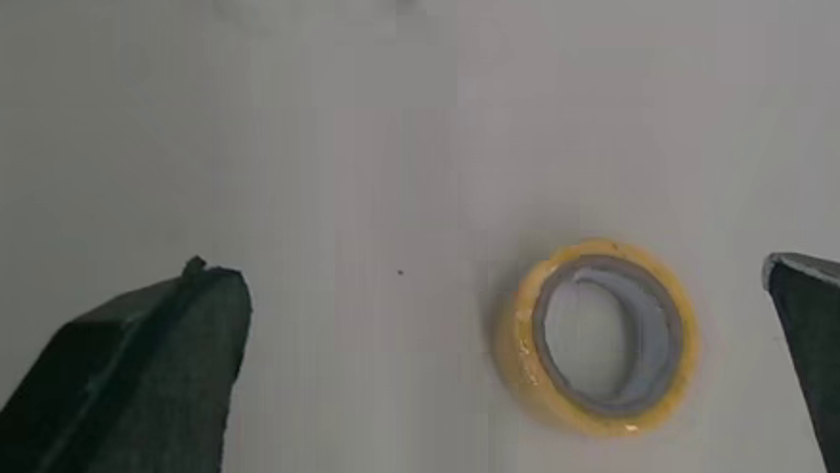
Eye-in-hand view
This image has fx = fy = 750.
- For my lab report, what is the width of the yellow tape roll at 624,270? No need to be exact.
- I'd estimate 5 centimeters.
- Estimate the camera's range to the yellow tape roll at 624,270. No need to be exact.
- Somewhere near 18 centimeters.
